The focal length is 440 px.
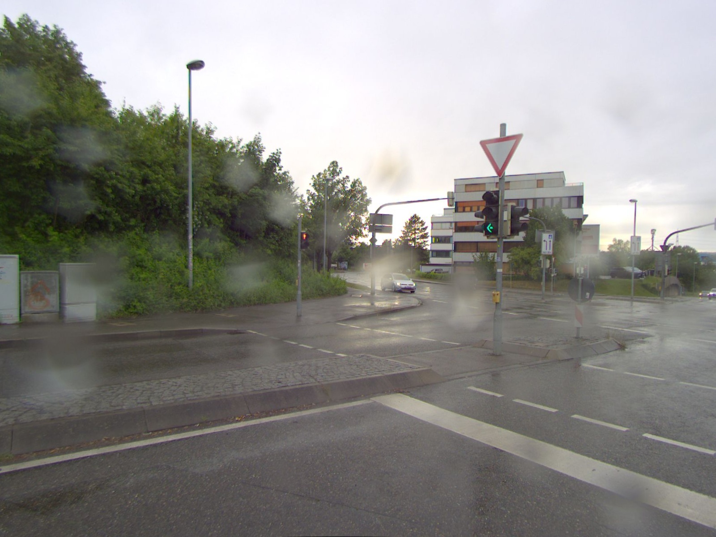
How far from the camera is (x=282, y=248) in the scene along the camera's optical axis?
3062 cm

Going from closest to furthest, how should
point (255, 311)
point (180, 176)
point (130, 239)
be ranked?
point (255, 311), point (130, 239), point (180, 176)

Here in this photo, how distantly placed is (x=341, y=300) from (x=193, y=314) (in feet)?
21.1

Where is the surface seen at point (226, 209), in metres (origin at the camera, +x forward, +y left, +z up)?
(21.70, 6.57, 2.83)

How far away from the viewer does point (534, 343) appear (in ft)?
28.9

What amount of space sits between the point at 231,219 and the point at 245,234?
147cm

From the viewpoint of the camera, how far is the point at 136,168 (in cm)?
1626

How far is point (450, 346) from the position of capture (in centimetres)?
900

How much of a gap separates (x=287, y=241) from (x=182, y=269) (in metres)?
17.6

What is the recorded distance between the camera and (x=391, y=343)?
955 cm

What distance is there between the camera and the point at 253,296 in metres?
17.6

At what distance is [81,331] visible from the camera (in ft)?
29.4

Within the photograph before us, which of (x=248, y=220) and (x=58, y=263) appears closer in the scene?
(x=58, y=263)

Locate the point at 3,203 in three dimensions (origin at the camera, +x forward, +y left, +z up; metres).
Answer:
(12.67, 10.53, 1.85)

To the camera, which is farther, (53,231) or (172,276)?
(172,276)

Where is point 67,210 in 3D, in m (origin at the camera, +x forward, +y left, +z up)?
(15.31, 10.38, 1.99)

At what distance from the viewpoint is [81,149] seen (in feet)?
44.8

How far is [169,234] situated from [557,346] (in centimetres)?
1554

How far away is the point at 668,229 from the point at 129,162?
4154 centimetres

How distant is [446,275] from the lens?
230 feet

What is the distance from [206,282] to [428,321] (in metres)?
8.10

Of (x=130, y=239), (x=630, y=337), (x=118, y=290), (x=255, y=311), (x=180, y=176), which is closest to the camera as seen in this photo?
(x=630, y=337)

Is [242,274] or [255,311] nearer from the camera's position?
[255,311]
